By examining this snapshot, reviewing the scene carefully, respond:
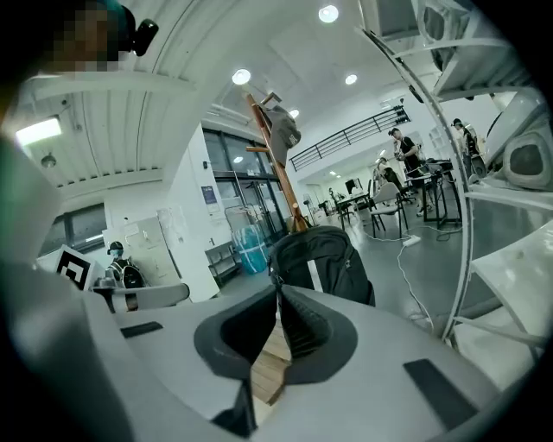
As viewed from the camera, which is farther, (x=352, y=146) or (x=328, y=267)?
(x=352, y=146)

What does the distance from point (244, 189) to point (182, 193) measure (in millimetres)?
2023

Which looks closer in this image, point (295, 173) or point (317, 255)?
point (317, 255)

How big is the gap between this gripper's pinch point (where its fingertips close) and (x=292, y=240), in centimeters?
28.4

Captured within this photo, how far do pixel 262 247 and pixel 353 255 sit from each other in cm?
241.3

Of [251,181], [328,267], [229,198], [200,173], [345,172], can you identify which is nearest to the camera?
[328,267]

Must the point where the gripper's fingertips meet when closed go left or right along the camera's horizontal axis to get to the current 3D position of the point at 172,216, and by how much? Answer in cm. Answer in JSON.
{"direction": "left", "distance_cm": 179.3}

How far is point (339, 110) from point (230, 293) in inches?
289.49

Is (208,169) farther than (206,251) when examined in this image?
Yes

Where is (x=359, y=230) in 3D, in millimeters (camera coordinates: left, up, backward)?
(-1756, -219, -2577)

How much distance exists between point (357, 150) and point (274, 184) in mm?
3830

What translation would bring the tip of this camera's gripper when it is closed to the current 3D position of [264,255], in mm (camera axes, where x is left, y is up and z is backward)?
(272, -663, -2489)

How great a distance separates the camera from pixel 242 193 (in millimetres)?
3927

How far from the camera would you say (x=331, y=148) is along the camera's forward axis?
5141mm

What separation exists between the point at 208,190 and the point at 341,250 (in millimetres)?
3180

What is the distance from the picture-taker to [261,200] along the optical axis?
4587mm

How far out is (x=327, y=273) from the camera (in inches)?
13.87

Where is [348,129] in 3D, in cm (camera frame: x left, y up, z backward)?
(-298.7, 388.9, -449.4)

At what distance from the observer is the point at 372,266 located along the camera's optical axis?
1268mm

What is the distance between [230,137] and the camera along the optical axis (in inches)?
164.08

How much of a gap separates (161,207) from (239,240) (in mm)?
1657

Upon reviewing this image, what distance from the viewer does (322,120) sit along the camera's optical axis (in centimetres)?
489.1

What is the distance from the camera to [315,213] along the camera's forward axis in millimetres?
5635

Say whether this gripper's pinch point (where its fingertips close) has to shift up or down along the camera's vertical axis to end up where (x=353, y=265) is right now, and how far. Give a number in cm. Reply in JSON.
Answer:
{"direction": "down", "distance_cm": 6.6}

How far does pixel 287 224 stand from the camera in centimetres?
532.6

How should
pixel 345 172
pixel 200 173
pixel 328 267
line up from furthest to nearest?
pixel 345 172 → pixel 200 173 → pixel 328 267

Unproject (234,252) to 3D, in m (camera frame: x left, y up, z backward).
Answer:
(1.049, -0.756, -2.975)
